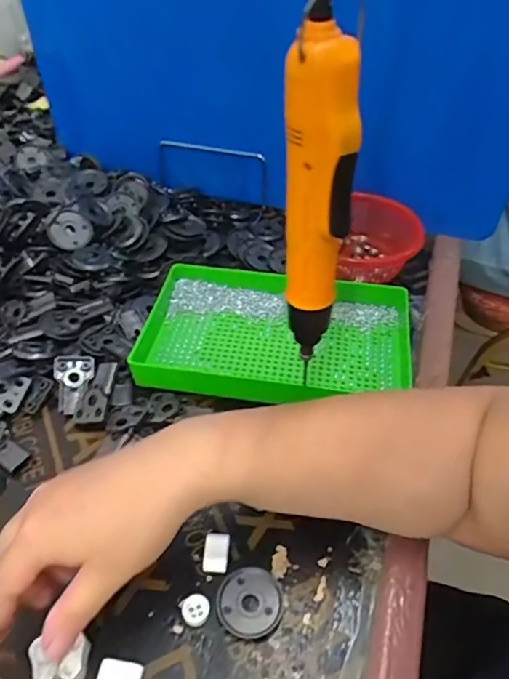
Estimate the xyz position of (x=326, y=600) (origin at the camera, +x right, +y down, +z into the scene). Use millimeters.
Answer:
(49, 178, 351)

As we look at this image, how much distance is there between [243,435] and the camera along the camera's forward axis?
0.31 meters

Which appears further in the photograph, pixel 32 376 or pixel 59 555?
pixel 32 376

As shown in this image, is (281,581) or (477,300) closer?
(281,581)

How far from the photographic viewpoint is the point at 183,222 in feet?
1.95

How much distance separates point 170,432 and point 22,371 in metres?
0.23

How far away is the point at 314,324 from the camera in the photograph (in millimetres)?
356

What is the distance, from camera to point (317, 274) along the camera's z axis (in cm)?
32.6

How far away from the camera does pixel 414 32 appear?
1.471 feet

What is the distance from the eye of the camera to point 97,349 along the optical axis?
495mm

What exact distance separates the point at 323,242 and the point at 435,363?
0.767 ft

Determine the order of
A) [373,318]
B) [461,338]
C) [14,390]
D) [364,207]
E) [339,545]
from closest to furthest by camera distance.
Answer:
[339,545] → [14,390] → [373,318] → [364,207] → [461,338]

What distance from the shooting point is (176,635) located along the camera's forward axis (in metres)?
0.34

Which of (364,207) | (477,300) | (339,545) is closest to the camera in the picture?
(339,545)

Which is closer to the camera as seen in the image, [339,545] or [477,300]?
[339,545]

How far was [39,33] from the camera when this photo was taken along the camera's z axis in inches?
25.68

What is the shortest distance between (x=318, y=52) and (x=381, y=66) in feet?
1.24

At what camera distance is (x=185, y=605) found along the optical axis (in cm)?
34.6

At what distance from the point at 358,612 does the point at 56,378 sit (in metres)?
0.32

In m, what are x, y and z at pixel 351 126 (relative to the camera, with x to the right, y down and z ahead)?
(0.049, -0.107, 0.260)

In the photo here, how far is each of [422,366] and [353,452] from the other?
0.20 metres

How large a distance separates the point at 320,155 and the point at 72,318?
0.34 metres

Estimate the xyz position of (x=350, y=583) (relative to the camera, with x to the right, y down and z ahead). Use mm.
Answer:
(66, 169, 358)
